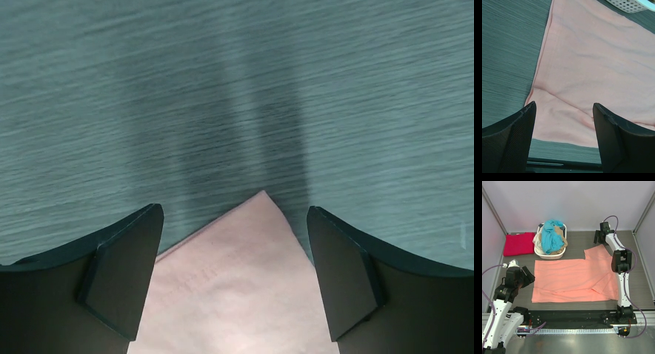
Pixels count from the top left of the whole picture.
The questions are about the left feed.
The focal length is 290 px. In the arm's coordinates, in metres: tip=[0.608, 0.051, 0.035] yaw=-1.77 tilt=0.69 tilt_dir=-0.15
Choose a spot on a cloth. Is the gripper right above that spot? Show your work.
Cloth: pixel (237, 296)
Spot straight below the gripper: (233, 204)
Offset right in the image ≈ 0.002 m
Offset up in the image ≈ -0.059 m
Image right, in the arm's axes = (cos(yaw), sin(yaw)) = (cos(-1.77), sin(-1.77)) = (-0.198, -0.980)
Image up, in the arm's axes = (-sin(yaw), cos(yaw)) = (0.980, -0.198)
Move = offset right × image right + offset up × image up = 0.002 × (-0.198, -0.980) + (-0.059) × (0.980, -0.198) = (-0.058, 0.010) m
Goal = tip + move = (0.608, 0.051) + (-0.058, 0.010) = (0.550, 0.061) m
Distance to move = √((-0.058)² + 0.010²) = 0.059 m
Lined up (within 0.02 m)? 0.059 ≥ 0.02, so no
